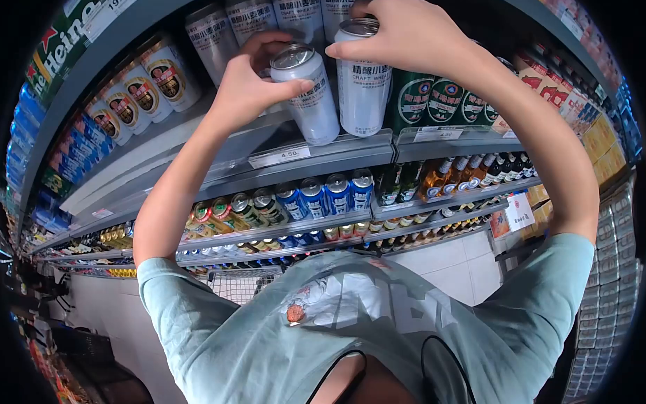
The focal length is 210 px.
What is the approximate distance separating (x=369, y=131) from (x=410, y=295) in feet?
0.79

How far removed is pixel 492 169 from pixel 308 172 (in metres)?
0.63

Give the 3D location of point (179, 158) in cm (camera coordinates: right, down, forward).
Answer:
(-16.7, -5.2, 20.5)

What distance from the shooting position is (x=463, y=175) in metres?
0.57

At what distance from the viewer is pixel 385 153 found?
35.6 cm

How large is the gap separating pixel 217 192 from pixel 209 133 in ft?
0.60

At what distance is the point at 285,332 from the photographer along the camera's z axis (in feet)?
0.71

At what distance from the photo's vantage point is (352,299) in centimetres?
27.3

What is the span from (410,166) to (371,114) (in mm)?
278

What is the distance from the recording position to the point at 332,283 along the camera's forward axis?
0.31 meters

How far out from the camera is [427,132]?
1.053 ft

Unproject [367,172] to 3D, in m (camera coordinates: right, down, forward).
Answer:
(0.113, -0.076, 0.537)

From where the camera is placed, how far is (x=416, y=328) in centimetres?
19.4

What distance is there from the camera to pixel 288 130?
401 millimetres

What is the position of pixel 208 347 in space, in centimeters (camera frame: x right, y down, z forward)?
(-13.2, 16.5, 17.5)

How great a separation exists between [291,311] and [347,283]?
4.05 inches

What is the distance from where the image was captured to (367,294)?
0.28 metres

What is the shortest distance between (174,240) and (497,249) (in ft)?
6.28
